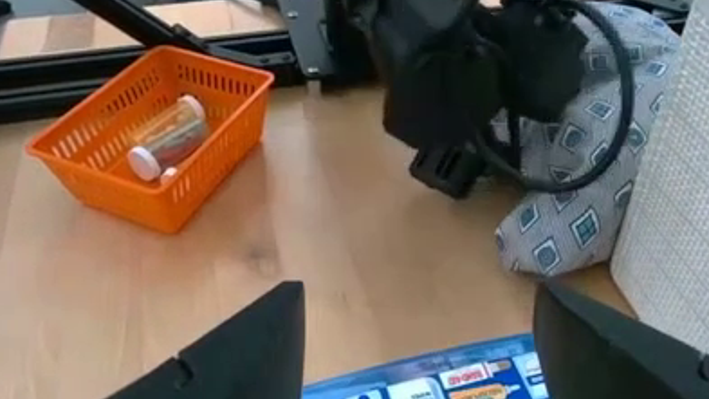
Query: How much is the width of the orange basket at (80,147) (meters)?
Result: ~0.156 meters.
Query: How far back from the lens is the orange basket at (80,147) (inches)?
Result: ~16.9 inches.
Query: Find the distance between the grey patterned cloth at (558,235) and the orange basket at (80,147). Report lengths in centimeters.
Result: ~34.2 centimeters.
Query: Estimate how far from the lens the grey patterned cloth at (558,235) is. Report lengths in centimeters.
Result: ~35.9 centimeters.
